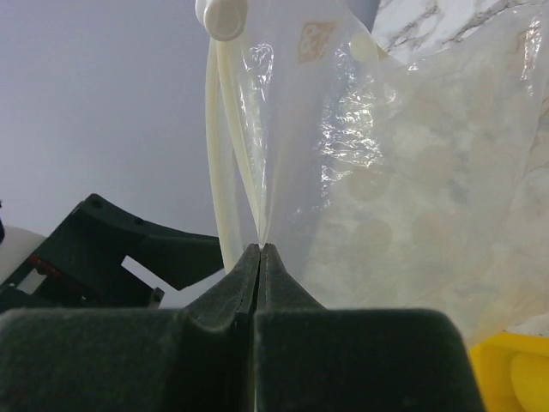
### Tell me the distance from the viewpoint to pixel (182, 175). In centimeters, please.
Estimated at 63.9 cm.

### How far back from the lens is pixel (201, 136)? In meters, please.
I'd say 0.632 m.

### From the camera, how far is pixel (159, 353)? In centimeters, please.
It's 3.1 cm away.

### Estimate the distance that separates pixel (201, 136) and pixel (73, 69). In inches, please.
Roughly 9.1 in.

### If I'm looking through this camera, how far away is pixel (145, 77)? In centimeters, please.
Looks like 58.3 cm.

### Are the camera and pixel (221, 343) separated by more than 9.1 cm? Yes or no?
No.

